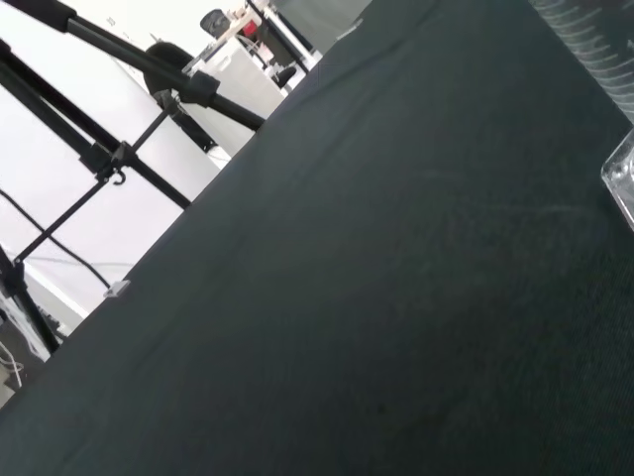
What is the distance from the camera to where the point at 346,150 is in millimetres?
398

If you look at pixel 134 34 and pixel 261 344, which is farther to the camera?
pixel 134 34

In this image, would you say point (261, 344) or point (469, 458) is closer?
point (469, 458)

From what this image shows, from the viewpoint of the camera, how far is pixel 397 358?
7.62 inches

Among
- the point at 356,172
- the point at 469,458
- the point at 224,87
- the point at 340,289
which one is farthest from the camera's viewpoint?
the point at 224,87

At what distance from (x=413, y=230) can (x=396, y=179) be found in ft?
0.19

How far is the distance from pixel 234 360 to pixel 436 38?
29.5 cm

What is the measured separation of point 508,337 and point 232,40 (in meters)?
2.68

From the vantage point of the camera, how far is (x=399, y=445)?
16.4cm

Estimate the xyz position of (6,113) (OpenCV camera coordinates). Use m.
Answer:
(-1.143, -0.458, 2.229)

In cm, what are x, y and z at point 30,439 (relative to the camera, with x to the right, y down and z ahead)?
(-19.3, 13.4, 40.7)

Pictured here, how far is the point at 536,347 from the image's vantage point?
157 millimetres

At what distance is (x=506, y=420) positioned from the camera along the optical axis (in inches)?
5.74

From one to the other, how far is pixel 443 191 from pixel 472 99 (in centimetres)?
7.9

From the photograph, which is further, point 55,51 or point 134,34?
point 134,34

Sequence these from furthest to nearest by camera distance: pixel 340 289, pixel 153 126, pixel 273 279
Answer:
pixel 153 126 > pixel 273 279 > pixel 340 289

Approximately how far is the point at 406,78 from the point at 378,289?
0.771 ft

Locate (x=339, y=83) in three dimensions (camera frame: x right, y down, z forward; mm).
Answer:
(18, -146, 570)

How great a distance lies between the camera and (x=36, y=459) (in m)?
0.37

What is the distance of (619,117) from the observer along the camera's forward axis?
208 mm

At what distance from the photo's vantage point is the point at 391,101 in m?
0.41

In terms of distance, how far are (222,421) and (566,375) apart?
0.472 feet

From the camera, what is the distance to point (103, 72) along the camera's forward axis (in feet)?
8.20
